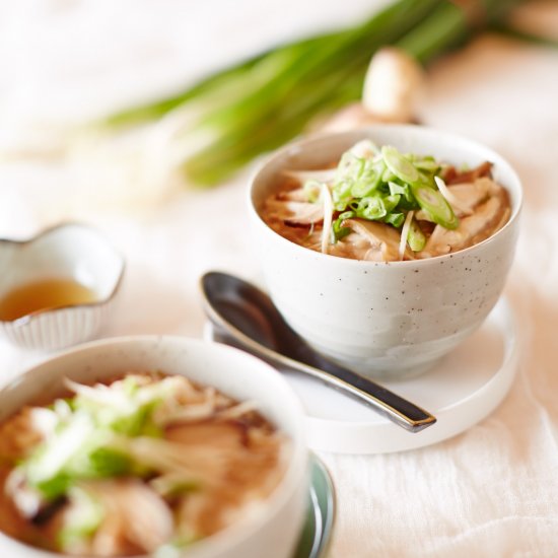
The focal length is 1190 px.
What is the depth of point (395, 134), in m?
0.612
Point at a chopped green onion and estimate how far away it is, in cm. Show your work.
Position in the image: (435, 206)
Edges: (412, 185), (457, 227)
Size in the image = √((457 − 412)² + (227 − 185)²) = 62 px
Actual size ≈ 2.8 cm
Depth = focal length × actual size ÷ size in the image = 1190 × 2.8 ÷ 62 = 53.7 cm
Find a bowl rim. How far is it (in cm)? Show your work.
Position in the image: (368, 134)
Edges: (247, 191), (522, 189)
Size in the image = √((522 − 247)² + (191 − 189)²) = 275 px
Actual size ≈ 14.1 cm
Depth = focal length × actual size ÷ size in the image = 1190 × 14.1 ÷ 275 = 61.0 cm
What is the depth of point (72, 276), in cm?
66.3
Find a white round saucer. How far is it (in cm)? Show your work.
Position in the image: (431, 390)
Edges: (309, 435), (516, 359)
Size in the image = √((516 − 309)² + (435 − 359)²) = 221 px
Actual size ≈ 10.2 cm
Depth = focal length × actual size ÷ size in the image = 1190 × 10.2 ÷ 221 = 54.9 cm
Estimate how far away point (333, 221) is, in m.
0.542
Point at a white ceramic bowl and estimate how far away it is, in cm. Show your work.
Position in the image: (393, 290)
Edges: (259, 250), (502, 286)
Size in the image = √((502 − 259)² + (286 − 250)²) = 246 px
Actual size ≈ 11.0 cm
Depth = focal length × actual size ÷ size in the image = 1190 × 11.0 ÷ 246 = 53.2 cm
